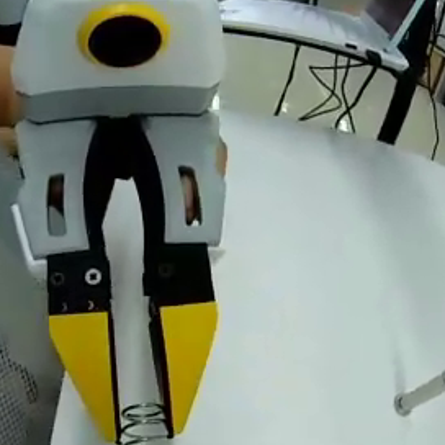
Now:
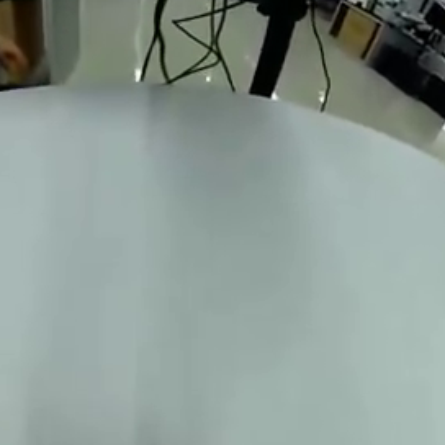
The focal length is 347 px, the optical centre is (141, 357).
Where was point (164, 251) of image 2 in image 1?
[376, 256]
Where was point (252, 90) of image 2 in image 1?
[379, 137]
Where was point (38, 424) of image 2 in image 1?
[329, 352]
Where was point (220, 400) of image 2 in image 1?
[420, 350]
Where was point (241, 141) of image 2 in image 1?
[395, 186]
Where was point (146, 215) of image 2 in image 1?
[359, 230]
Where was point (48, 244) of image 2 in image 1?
[306, 237]
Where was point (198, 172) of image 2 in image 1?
[379, 206]
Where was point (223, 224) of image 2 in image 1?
[402, 245]
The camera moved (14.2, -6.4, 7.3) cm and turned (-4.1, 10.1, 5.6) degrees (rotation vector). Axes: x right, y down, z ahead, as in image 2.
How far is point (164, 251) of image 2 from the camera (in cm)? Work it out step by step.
Match in image 1: (376, 256)
Lens distortion: too large to triangulate
Estimated depth ~ 20.5 cm
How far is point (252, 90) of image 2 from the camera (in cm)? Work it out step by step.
Match in image 1: (379, 137)
Lens distortion: too large to triangulate
Estimated depth ~ 37.9 cm
